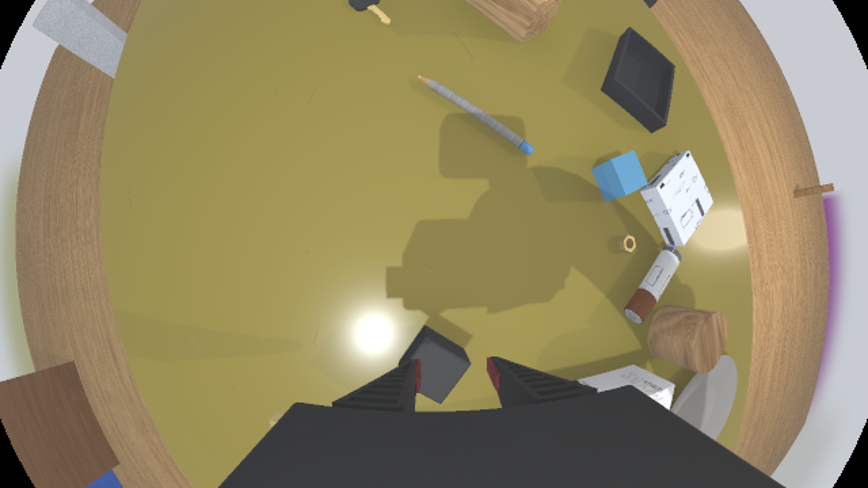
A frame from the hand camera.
**Fingertips to the cube @ column 620, row 176, what's the distance?**
~17 cm

**closer to the fingers: the nut @ column 629, row 243 or the block @ column 437, row 363**
The block

**Relative to the gripper, how far over to the left or right is the key @ column 370, row 7?**
Left 7 cm

**How much further along its pointing direction must the tool tip go to reach the level of the battery @ column 653, row 285?**
~5 cm

